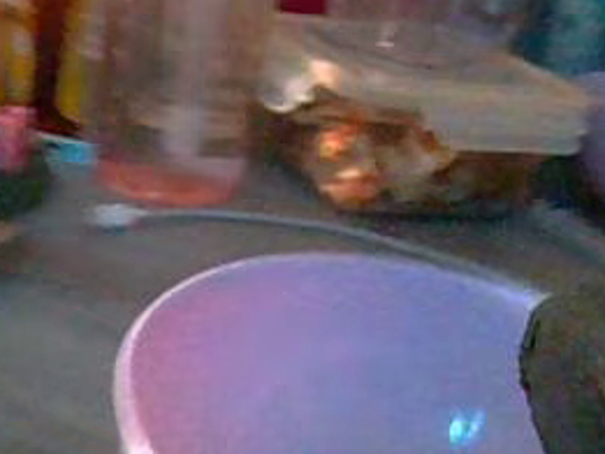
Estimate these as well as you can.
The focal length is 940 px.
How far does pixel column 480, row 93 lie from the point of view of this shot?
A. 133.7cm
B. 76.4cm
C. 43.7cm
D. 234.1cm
C
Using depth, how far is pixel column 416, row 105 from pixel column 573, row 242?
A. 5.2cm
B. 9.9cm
B
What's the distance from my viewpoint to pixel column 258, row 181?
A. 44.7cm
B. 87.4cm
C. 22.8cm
A
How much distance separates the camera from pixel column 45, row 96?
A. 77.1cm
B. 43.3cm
B
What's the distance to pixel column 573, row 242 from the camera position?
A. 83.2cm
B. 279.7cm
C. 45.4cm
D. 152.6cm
C
